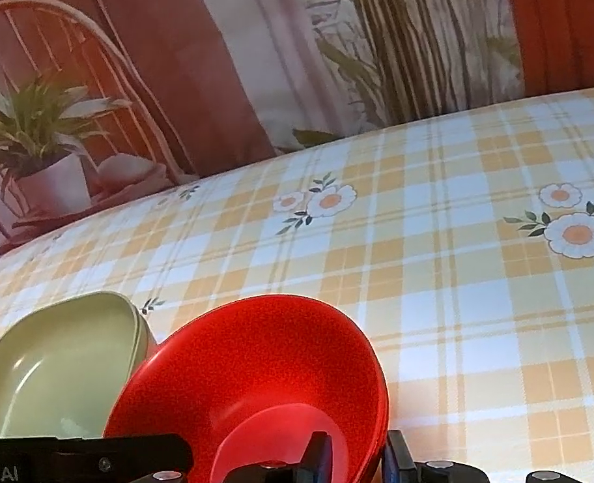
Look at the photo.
[request] what depth is the green plates at (51, 367) at
1. 30.1 centimeters
2. 15.5 centimeters
3. 4.1 centimeters
4. 8.0 centimeters
[reply] 1. 30.1 centimeters
[request] Which one's further back, the red bowls at (260, 386) or pixel (406, 264)?
1. the red bowls at (260, 386)
2. pixel (406, 264)
[reply] 2. pixel (406, 264)
[request] What depth does the camera see pixel (94, 421) at?
1. 42.7 centimeters
2. 25.8 centimeters
[reply] 2. 25.8 centimeters
[request] ok so pixel (350, 367) and pixel (246, 160), which one is further away from the camera in this shot
1. pixel (350, 367)
2. pixel (246, 160)
[reply] 2. pixel (246, 160)
[request] depth from camera for pixel (140, 253)
1. 17.6 centimeters
2. 27.4 centimeters
3. 42.6 centimeters
4. 11.3 centimeters
[reply] 3. 42.6 centimeters
[request] Say which is nearer to the lens: pixel (591, 78) or pixel (191, 16).
1. pixel (591, 78)
2. pixel (191, 16)
[reply] 1. pixel (591, 78)
[request] Can you measure pixel (246, 160) to the red bowls at (260, 386)?
1. 22.5 centimeters
2. 43.0 centimeters
[reply] 2. 43.0 centimeters
[request] Next, the distance between the green plates at (51, 367) and pixel (140, 253).
1. 9.7 centimeters
2. 14.8 centimeters
[reply] 2. 14.8 centimeters
